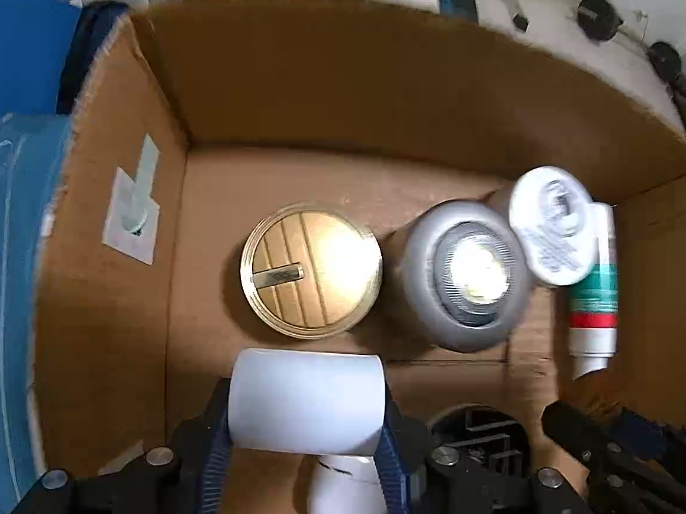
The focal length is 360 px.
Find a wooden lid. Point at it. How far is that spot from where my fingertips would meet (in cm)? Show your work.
Where the fingertips would meet: pixel (296, 383), depth ≈ 13.1 cm
Wooden lid: pixel (312, 269), depth ≈ 16.3 cm
Ahead = object depth − fingertip depth = 16.3 − 13.1 = 3.2 cm
Right of the fingertips ≈ 0.7 cm
Down from the fingertips ≈ -4.3 cm
Distance = √(ahead² + right² + down²) = √(3.2² + 0.7² + (-4.3)²) = 5.4 cm
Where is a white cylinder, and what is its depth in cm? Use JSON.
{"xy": [306, 400], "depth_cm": 9.4}
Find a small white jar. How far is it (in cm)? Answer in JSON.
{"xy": [347, 494], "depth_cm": 15.8}
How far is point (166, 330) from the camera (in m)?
0.183
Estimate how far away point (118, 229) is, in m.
0.126
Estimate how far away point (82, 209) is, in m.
0.101
